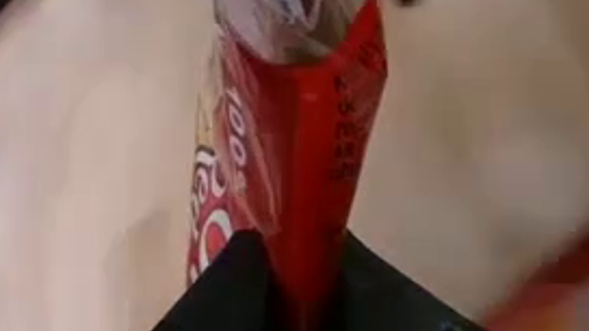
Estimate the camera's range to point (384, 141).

about 26 centimetres

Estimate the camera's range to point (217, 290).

about 8 centimetres

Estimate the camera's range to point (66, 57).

about 47 centimetres

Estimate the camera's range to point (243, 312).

about 8 centimetres

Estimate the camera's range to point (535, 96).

about 23 centimetres

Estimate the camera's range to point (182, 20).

about 38 centimetres

